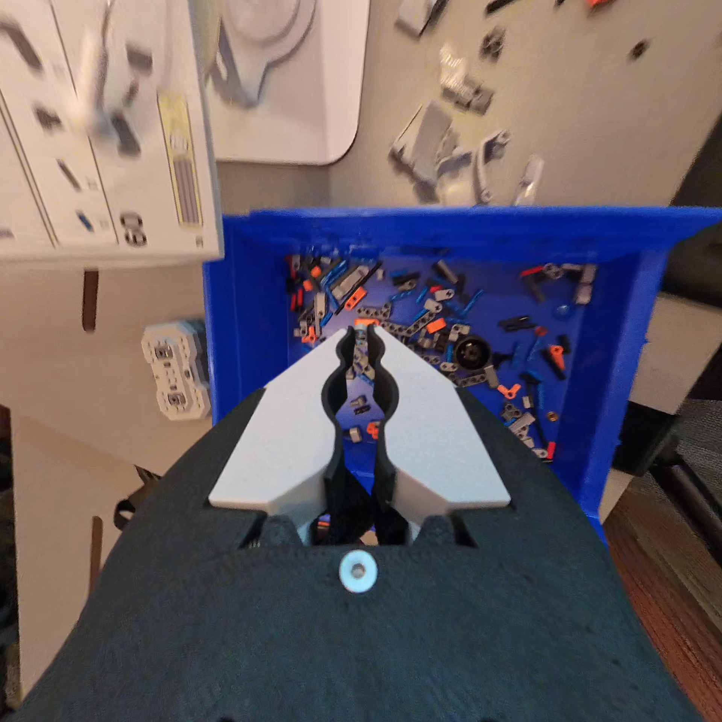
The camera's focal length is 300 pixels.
Question: depth from camera for the spot at (438, 374)
Answer: 0.101 m.

Question: Camera-wise, the spot at (154, 630) or the spot at (296, 156), which is closer?
Answer: The spot at (154, 630).

Question: Depth comparison between the spot at (417, 326) and the spot at (50, 287): which is farther?
Answer: The spot at (50, 287).

Question: I want to know how far the spot at (487, 292) is from the spot at (166, 266).
Answer: 0.323 m.

Question: From where this photo was taken, how far away is the spot at (487, 292)?
Answer: 0.259 m.

